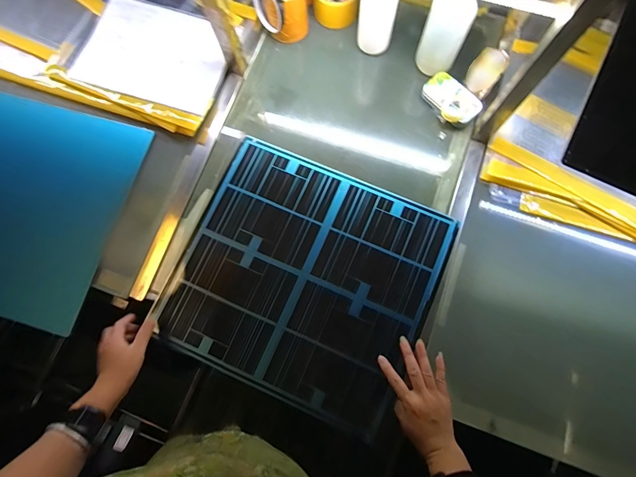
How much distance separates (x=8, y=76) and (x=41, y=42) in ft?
0.319

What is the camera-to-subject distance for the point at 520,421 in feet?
2.049

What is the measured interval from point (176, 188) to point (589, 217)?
0.767m

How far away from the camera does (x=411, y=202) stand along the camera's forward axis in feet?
2.173

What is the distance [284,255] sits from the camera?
646 mm

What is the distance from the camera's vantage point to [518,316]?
719 mm

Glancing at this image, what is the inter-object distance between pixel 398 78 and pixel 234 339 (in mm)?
626

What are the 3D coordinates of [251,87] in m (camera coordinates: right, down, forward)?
(-0.138, -0.313, 0.725)

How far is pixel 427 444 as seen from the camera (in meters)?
0.523

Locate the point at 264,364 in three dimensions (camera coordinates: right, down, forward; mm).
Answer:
(-93, 219, 609)

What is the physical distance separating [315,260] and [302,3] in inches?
19.18

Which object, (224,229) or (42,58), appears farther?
(42,58)

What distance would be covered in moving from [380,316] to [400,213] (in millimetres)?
194

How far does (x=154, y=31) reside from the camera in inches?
28.24

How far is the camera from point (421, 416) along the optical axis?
0.541 metres

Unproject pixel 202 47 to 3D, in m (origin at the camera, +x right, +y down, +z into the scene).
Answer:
(-0.237, -0.393, 0.717)

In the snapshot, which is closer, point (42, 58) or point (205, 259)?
point (205, 259)

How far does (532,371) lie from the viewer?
0.648 metres

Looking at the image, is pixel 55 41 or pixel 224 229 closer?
pixel 224 229

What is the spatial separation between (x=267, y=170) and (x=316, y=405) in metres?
0.436

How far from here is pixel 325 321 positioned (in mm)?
620
